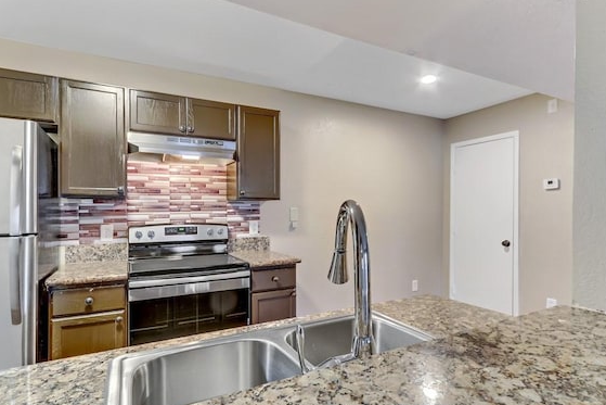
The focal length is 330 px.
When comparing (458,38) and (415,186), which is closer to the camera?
(458,38)

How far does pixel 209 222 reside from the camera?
114 inches

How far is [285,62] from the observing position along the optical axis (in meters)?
2.58

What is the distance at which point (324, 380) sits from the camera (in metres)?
0.43

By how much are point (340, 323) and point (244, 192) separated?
5.54 feet

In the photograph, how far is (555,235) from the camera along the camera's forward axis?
294 centimetres

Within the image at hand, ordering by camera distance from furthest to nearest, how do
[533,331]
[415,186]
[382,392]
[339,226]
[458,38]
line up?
[415,186] > [458,38] > [339,226] > [533,331] > [382,392]

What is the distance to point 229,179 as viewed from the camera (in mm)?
2903

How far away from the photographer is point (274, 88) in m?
3.13

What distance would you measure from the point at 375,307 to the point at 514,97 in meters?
3.01

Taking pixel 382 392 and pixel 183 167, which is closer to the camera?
pixel 382 392

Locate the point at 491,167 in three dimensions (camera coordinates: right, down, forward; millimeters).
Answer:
(2028, -371, 3531)

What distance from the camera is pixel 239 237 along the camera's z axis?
2973 mm

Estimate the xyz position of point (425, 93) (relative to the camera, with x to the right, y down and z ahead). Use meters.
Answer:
(1.20, -1.05, 3.23)

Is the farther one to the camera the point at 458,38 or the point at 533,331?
the point at 458,38

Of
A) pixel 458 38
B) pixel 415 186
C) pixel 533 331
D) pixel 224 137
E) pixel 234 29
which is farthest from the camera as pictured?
pixel 415 186

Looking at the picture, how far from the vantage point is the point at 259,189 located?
2.76 m

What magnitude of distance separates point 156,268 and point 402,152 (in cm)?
288

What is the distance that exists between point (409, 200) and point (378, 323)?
9.51 feet

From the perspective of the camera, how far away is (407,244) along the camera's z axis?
151 inches

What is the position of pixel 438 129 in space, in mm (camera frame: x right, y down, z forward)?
(1685, -899, 4108)

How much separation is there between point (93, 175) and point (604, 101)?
8.39 feet

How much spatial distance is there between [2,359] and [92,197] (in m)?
1.02
